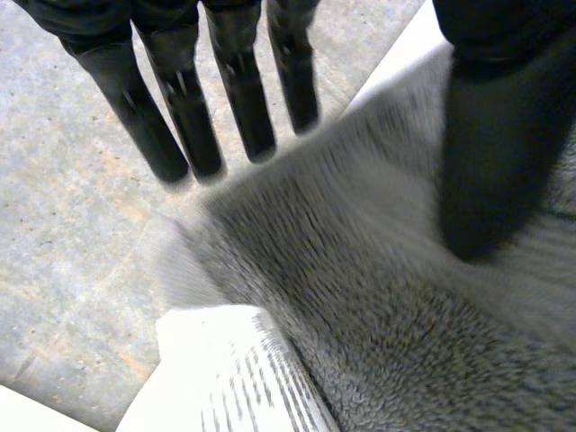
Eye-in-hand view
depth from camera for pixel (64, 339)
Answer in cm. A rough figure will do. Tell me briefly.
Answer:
From where the picture was taken, pixel (64, 339) is about 45 centimeters away.
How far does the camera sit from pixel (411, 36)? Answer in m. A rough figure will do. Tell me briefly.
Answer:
In this image, the depth of pixel (411, 36) is roughly 0.47 meters.
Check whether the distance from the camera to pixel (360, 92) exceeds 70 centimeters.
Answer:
no
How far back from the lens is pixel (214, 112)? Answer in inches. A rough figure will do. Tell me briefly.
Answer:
The camera is separated from pixel (214, 112) by 19 inches.
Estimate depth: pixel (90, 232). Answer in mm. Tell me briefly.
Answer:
The distance between the lens and pixel (90, 232) is 445 millimeters.
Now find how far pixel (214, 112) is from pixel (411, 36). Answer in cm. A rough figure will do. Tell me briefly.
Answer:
The direct distance between pixel (411, 36) and pixel (214, 112) works out to 28 centimeters.
